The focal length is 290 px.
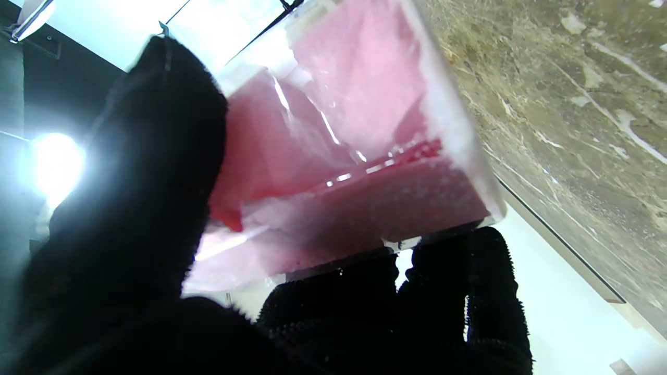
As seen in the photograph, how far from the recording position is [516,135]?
29.9 centimetres

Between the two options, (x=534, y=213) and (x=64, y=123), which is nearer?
(x=534, y=213)

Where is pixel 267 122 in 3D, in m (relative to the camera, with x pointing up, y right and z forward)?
(0.022, -0.022, 0.089)

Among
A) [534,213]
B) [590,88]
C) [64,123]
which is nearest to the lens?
[590,88]

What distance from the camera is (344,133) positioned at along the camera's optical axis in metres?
0.085

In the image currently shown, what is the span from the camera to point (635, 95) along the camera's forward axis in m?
0.150

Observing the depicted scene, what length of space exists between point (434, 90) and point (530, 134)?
253mm

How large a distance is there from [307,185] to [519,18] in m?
0.198

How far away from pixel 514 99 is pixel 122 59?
145.71 inches

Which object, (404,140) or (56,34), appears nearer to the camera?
(404,140)

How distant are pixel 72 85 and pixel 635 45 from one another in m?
3.543

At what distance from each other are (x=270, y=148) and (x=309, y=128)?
14mm

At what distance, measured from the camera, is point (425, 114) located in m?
0.080

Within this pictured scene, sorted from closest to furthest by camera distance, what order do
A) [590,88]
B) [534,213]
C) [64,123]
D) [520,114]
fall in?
[590,88], [520,114], [534,213], [64,123]

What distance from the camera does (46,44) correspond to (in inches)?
94.83

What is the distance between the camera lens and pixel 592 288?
0.418 metres

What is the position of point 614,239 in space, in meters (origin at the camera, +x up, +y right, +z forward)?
(-0.046, 0.268, 0.272)

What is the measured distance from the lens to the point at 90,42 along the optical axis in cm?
266.4

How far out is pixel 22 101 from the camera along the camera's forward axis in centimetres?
211.2

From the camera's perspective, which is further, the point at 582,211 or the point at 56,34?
the point at 56,34

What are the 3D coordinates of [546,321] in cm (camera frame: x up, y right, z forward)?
(-19.7, 31.8, 42.9)

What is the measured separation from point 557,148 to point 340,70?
256 mm

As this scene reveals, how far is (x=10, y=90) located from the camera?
2.065 m
